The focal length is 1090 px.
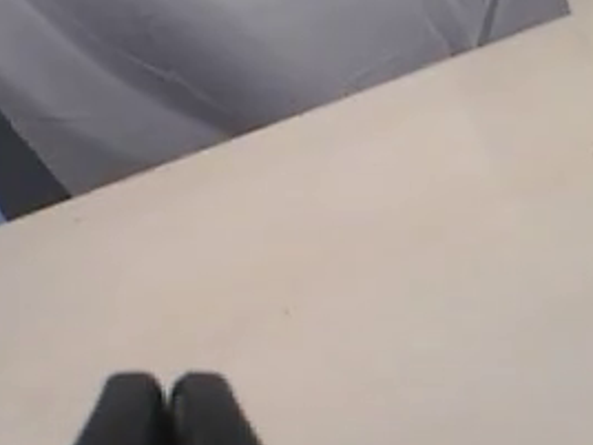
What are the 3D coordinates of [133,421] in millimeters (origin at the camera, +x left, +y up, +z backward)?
(15, -19, -102)

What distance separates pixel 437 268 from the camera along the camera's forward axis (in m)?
0.533

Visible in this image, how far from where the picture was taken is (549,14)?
865mm

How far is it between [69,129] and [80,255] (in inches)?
13.95

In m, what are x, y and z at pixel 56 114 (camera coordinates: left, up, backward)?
(0.222, 0.100, -0.988)

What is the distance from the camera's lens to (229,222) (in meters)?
0.638

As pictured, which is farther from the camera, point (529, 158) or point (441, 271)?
point (529, 158)

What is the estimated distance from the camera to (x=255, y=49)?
0.899 metres

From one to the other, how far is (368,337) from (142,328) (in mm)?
134

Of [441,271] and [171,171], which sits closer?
[441,271]

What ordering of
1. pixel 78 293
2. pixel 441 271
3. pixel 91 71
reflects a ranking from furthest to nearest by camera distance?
pixel 91 71, pixel 78 293, pixel 441 271

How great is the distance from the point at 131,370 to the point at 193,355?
0.034 meters

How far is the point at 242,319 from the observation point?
21.70 inches

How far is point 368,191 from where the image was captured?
2.003ft

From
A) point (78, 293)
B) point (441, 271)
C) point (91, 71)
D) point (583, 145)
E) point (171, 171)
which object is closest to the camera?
point (441, 271)

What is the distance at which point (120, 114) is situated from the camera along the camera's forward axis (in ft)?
3.229

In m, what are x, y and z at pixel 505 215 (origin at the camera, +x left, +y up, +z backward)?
(-0.100, 0.004, -0.549)

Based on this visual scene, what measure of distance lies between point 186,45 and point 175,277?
35.4 cm

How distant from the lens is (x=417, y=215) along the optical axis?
57.6 cm

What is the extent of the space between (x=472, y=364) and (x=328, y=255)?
12.4 cm

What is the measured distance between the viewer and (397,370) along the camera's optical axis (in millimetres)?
482

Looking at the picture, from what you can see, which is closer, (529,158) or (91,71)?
(529,158)

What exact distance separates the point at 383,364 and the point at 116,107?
55.6 cm
